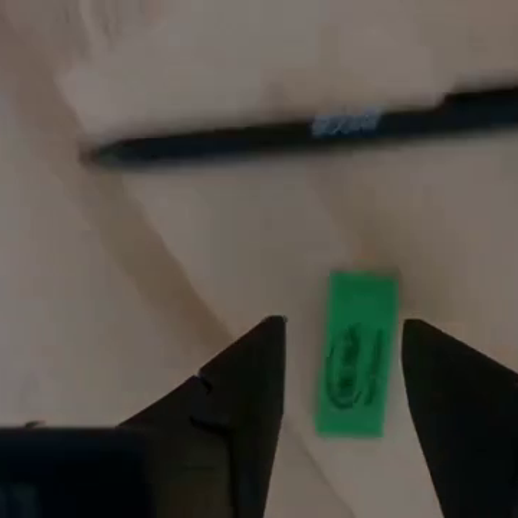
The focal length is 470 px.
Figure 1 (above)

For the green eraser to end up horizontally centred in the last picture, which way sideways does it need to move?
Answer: Left.
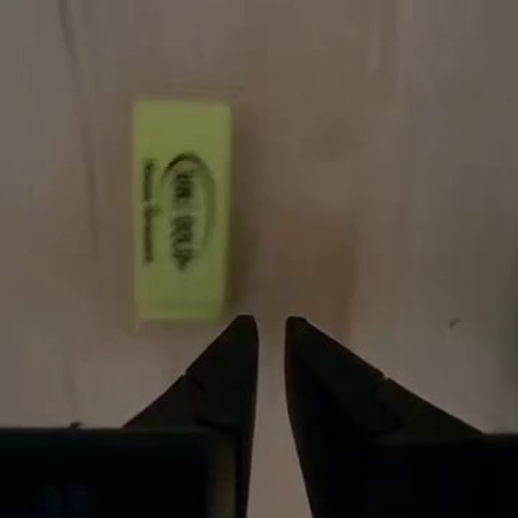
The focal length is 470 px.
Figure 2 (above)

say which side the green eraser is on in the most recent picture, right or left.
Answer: Left.
